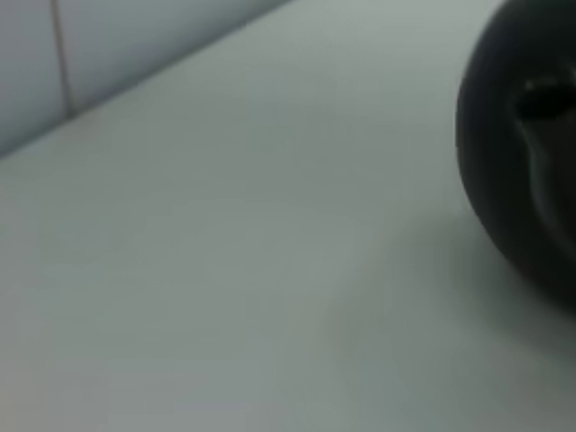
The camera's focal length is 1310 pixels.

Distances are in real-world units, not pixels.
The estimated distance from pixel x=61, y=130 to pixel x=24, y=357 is 16 centimeters.
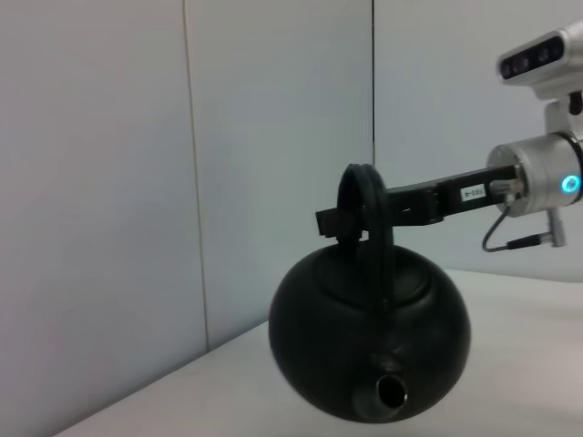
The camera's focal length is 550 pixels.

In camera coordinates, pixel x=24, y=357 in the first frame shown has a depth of 36 centimeters.
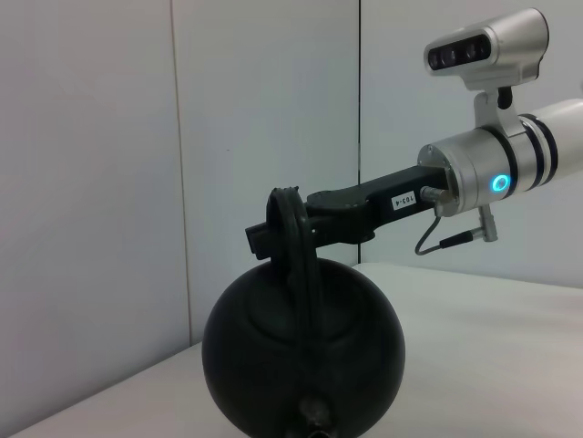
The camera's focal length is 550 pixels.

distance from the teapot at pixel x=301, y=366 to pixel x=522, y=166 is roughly 21 centimeters
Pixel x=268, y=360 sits 31 centimeters from the camera.
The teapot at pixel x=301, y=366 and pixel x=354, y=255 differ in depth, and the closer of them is the teapot at pixel x=301, y=366.
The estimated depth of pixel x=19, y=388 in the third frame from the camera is 46 centimeters.
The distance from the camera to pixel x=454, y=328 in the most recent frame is 63 centimeters.
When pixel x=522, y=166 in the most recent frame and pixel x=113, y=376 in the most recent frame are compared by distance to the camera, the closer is pixel x=522, y=166 in the most recent frame.
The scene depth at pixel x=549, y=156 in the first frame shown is 27 centimeters.
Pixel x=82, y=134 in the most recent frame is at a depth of 48 centimeters.
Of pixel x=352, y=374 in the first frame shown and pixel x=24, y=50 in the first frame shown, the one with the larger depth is pixel x=24, y=50 in the first frame shown.
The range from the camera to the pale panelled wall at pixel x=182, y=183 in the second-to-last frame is 56 centimeters.
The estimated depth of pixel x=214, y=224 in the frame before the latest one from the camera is 60 centimeters.
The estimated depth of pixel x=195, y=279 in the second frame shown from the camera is 58 centimeters.
